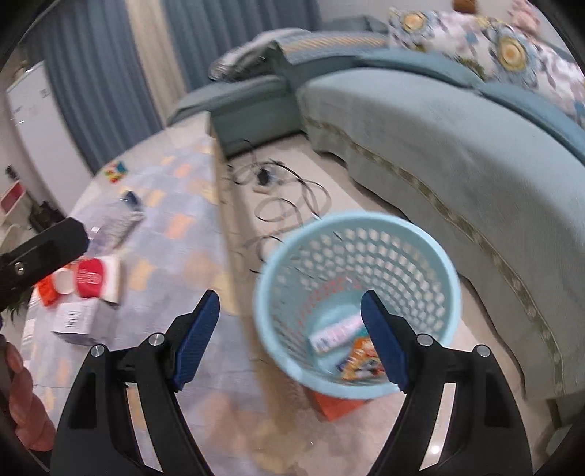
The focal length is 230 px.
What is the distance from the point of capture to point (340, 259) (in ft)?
1.338

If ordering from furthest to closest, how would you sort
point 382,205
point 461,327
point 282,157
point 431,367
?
point 282,157, point 382,205, point 461,327, point 431,367

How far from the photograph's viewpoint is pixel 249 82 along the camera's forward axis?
3.567 ft

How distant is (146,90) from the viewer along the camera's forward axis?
1442mm

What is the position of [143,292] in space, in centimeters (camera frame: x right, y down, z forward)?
(-18.9, 6.9, 23.7)

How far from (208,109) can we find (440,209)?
3.831 feet

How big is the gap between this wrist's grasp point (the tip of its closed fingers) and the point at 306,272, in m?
0.259

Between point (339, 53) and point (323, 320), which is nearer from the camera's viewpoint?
point (323, 320)

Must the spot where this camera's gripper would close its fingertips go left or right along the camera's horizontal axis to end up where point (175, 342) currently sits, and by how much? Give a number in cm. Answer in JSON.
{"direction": "left", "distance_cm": 4.5}

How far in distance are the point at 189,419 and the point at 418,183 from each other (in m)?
0.691

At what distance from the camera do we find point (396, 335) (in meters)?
0.076

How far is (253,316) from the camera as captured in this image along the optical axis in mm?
269

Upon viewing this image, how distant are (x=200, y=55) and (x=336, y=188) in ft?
6.240

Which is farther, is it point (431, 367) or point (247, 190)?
point (247, 190)

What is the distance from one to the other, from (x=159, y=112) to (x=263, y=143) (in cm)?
127.2

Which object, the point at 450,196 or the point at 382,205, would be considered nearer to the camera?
the point at 450,196

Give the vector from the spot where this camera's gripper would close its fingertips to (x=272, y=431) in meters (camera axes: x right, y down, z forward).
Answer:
(-0.018, 0.129, 0.011)

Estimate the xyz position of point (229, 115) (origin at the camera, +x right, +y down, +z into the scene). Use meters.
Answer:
(-0.348, -0.683, 1.088)

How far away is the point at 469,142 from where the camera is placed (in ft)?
1.113

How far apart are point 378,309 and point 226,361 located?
146mm

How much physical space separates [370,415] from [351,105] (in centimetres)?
90.8

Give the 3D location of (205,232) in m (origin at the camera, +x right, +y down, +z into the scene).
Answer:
(-0.117, -0.008, 0.290)

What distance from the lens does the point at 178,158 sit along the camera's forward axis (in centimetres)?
50.5

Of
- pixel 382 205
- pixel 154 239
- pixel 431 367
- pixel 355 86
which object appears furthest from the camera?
pixel 382 205

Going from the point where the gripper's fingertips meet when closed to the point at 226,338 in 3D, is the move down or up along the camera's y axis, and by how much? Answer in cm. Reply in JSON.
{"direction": "down", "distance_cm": 5.7}

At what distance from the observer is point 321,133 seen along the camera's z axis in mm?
1001

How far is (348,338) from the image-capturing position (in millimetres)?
420
